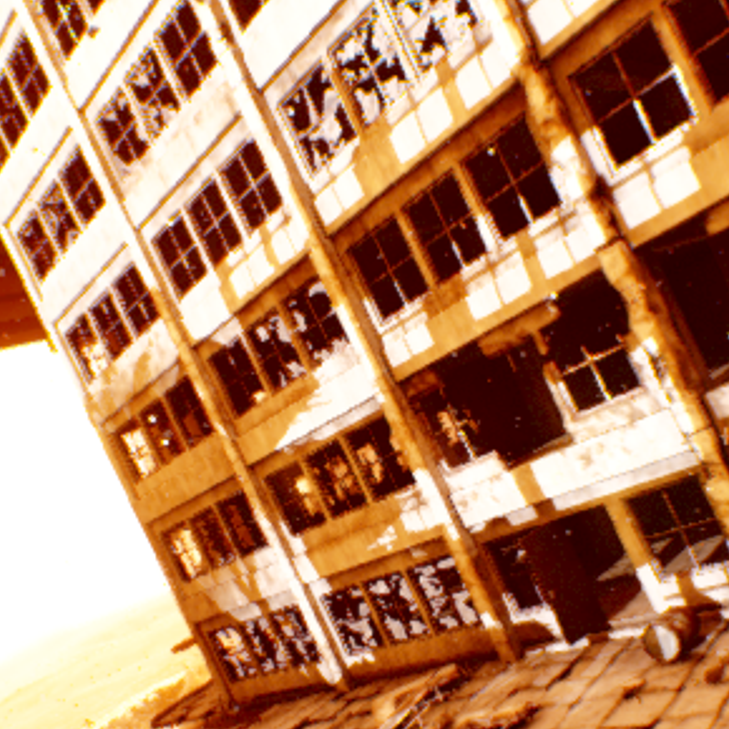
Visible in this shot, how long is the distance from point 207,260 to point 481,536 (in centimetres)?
842

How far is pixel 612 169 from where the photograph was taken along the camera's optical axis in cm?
1209

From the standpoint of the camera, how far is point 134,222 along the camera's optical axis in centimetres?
1906

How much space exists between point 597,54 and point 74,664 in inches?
2606

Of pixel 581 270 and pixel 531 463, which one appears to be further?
pixel 531 463

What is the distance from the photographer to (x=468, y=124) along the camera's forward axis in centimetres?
1330

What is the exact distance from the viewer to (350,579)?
1716 centimetres

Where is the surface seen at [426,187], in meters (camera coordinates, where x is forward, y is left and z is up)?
(14.07, -1.05, 2.85)

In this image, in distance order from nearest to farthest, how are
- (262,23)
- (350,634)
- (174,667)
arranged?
(262,23), (350,634), (174,667)

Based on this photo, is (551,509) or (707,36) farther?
(707,36)

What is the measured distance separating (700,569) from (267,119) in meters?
11.0

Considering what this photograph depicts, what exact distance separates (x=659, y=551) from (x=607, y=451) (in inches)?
197

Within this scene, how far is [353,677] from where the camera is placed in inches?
701

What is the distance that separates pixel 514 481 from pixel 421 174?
214 inches

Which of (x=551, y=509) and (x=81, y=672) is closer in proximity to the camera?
(x=551, y=509)

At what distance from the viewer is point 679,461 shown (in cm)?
1209

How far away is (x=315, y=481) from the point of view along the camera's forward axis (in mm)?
17308

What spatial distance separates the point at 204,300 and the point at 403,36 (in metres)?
7.06

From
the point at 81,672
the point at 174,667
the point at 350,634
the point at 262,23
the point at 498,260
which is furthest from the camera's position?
the point at 81,672

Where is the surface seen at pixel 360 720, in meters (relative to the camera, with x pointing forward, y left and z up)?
(15.12, 0.07, -7.11)

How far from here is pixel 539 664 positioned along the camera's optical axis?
535 inches

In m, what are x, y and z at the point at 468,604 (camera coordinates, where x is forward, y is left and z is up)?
(19.50, -2.63, -6.11)

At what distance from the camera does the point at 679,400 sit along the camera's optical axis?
459 inches
